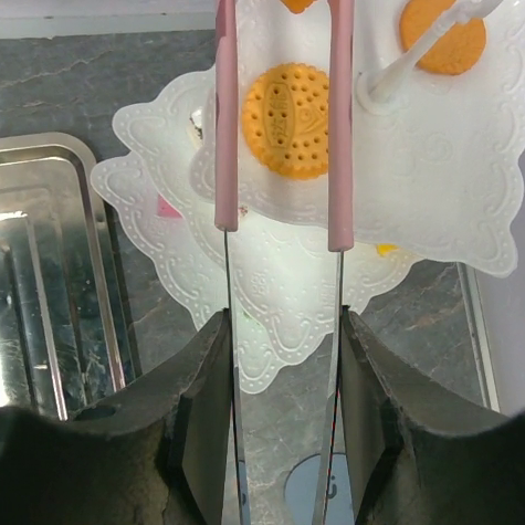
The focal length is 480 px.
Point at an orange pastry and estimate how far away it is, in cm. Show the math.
Position in the image: (283, 118)
Edges: (284, 176), (285, 64)
Size in pixels = √((285 - 284)² + (176 - 64)²) = 112 px
Real size ≈ 4.7 cm
Depth = focal length × real size / size in pixels = 480 × 4.7 / 112 = 20.1 cm
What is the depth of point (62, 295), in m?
0.417
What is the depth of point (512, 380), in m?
0.495
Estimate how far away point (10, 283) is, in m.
0.409
